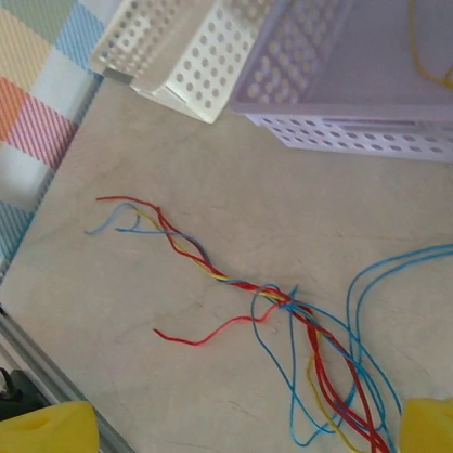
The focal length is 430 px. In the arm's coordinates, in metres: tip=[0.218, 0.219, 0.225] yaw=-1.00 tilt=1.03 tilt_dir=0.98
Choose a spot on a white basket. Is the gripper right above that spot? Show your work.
White basket: pixel (217, 29)
Going straight down, the gripper lands at: (445, 446)
Error right in the image ≈ -0.124 m
Error up in the image ≈ 0.388 m
Image right, in the arm's axes = (cos(yaw), sin(yaw)) = (cos(-1.00), sin(-1.00)) = (0.540, -0.841)
Image up, in the arm's axes = (-sin(yaw), cos(yaw)) = (0.841, 0.540)
Move = error right * image right + error up * image up = -0.124 * (0.540, -0.841) + 0.388 * (0.841, 0.540) = (0.259, 0.314) m
New position = tip + move = (0.218, 0.219) + (0.259, 0.314) = (0.477, 0.533) m
Length of the move = sqrt(0.259^2 + 0.314^2) = 0.407 m
Lined up (within 0.02 m)? 0.407 >= 0.02, so no
